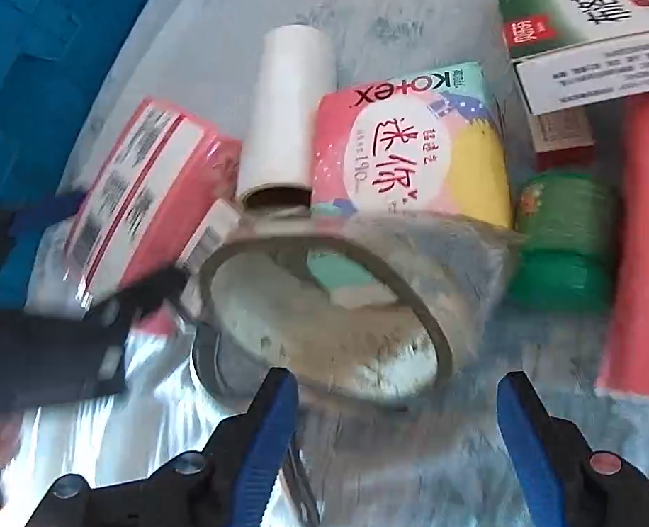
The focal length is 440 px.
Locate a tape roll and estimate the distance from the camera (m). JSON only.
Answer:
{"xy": [324, 306], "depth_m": 0.148}

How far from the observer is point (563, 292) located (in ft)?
0.414

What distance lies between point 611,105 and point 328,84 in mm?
134

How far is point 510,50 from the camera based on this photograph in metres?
0.109

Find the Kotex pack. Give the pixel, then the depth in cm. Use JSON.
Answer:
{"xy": [409, 143], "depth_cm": 15.0}

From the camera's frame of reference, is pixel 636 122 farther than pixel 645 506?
Yes

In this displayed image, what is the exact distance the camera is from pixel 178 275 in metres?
0.189

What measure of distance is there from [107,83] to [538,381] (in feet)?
1.441

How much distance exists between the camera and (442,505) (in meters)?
0.152

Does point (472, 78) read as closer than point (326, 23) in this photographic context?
Yes

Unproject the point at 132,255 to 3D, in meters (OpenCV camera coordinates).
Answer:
(-0.093, -0.004, 0.197)

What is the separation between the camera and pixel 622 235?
0.119 meters

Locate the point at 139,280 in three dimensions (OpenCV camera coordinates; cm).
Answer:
(-8.0, 0.7, 17.5)

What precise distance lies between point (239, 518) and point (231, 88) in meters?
0.268

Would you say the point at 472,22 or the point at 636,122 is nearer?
the point at 636,122

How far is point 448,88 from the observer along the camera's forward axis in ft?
0.489

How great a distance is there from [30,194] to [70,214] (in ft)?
0.548

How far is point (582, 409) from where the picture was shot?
0.449 feet

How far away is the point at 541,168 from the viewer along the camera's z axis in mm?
164
